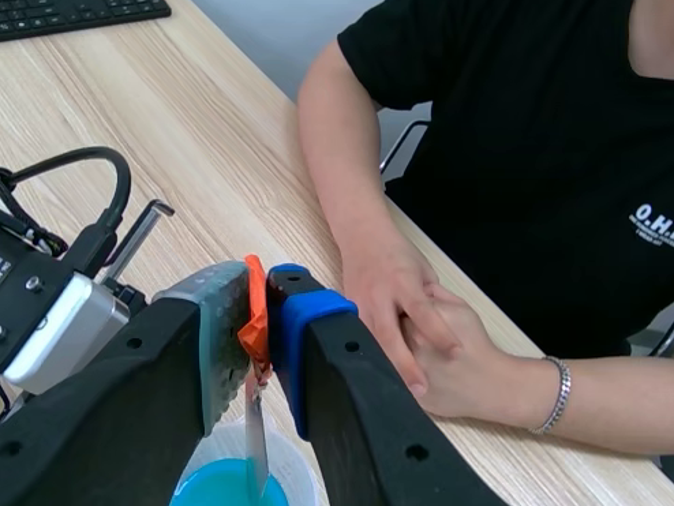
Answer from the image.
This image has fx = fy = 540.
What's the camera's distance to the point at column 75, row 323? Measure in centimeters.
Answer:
20.0 cm, roughly.
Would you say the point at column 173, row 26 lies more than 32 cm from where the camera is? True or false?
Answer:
True
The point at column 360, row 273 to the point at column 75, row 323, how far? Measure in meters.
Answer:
Just about 0.306 m.
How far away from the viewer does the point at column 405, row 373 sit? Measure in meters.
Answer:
About 0.420 m.
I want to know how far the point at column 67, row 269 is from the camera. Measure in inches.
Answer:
Maybe 8.2 in.
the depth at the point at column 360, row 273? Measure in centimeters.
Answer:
48.1 cm or so.
